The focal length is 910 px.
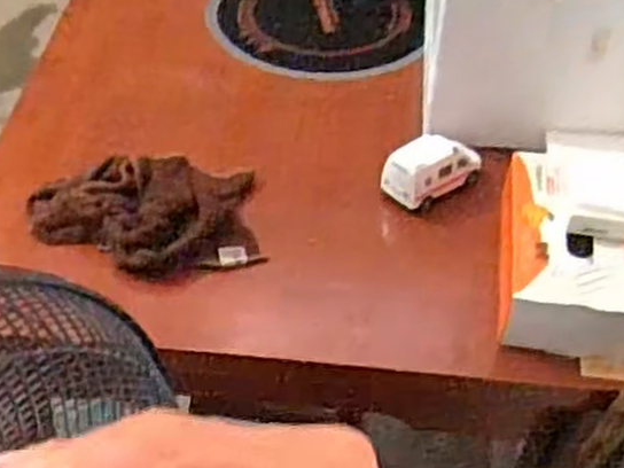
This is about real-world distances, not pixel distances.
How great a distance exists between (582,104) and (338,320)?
34.6cm

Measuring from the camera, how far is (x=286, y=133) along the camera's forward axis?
1.083 m

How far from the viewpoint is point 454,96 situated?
0.986m

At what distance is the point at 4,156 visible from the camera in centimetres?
101.5

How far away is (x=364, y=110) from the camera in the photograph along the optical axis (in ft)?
3.686

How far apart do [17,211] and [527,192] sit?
1.706 feet

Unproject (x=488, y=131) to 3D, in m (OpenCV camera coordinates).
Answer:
(0.187, -0.108, 1.009)

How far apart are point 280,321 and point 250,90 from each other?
0.347 metres

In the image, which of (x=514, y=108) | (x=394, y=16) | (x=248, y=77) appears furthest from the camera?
(x=394, y=16)

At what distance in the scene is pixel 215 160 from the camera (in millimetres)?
1041

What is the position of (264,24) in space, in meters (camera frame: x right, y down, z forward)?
(-0.065, -0.278, 1.246)

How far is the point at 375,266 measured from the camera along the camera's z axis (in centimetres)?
94.4

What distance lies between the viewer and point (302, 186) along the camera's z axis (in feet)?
3.372

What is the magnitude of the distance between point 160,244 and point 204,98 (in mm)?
270

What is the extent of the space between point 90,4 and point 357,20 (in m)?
0.355

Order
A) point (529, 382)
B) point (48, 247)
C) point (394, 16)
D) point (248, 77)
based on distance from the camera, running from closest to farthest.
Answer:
point (529, 382), point (48, 247), point (248, 77), point (394, 16)

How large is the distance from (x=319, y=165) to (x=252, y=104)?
11.9 cm

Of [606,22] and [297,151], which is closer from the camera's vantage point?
[606,22]

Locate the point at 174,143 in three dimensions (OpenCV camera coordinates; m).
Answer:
(-0.158, -0.103, 1.052)

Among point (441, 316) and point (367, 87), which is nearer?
point (441, 316)

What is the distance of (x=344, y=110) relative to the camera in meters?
1.121

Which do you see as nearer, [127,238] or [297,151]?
[127,238]

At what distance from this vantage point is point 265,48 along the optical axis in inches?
47.95
